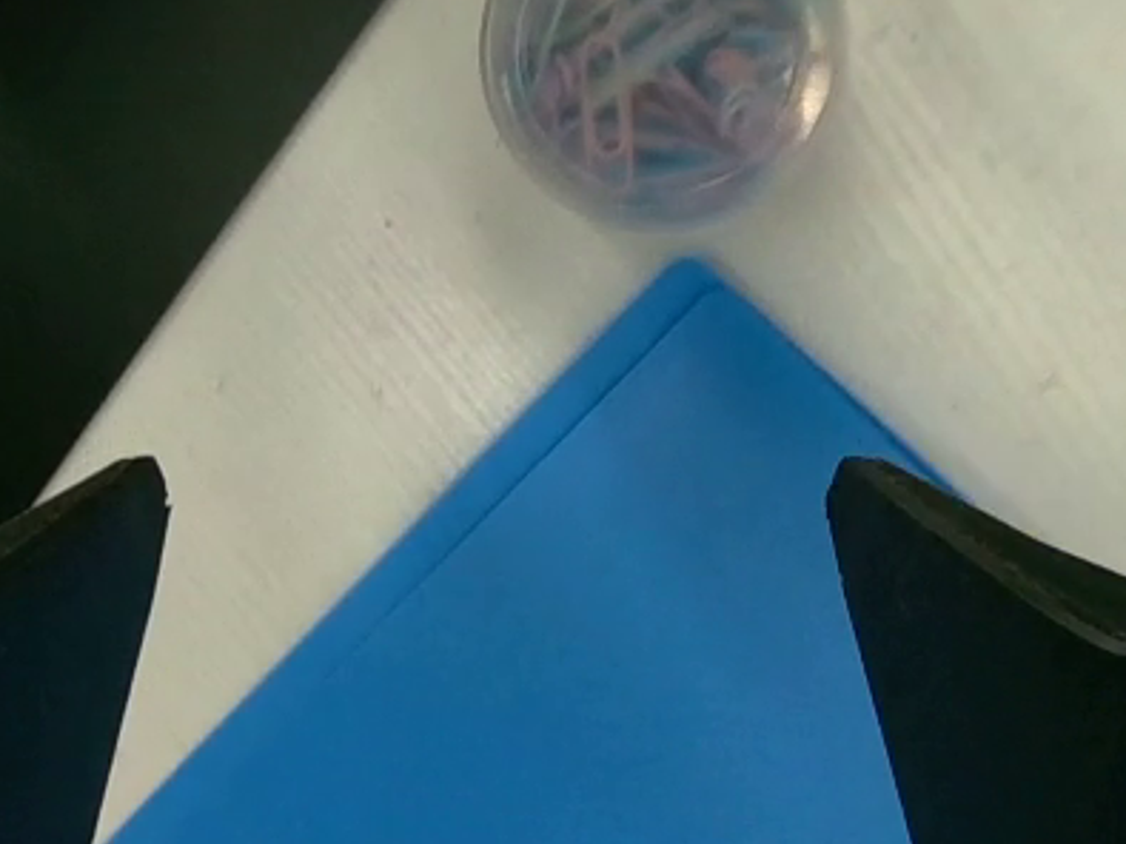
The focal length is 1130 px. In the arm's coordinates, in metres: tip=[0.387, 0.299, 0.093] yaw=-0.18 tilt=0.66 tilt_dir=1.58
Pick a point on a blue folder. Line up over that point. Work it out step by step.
Blue folder: pixel (574, 745)
Spot straight below the gripper: (566, 326)
Gap right in the picture ≈ 0.002 m
Gap up in the picture ≈ -0.102 m
Picture right, in the arm's axes = (cos(yaw), sin(yaw)) = (cos(-0.18), sin(-0.18)) = (0.984, -0.179)
Picture up, in the arm's axes = (-sin(yaw), cos(yaw)) = (0.179, 0.984)
Move = gap right * picture right + gap up * picture up = 0.002 * (0.984, -0.179) + (-0.102) * (0.179, 0.984) = (-0.016, -0.101) m
Target = tip + move = (0.387, 0.299) + (-0.016, -0.101) = (0.371, 0.198) m
Length of the move = sqrt((-0.016)^2 + (-0.101)^2) = 0.102 m
Lined up already (within 0.02 m)? 0.102 >= 0.02, so no
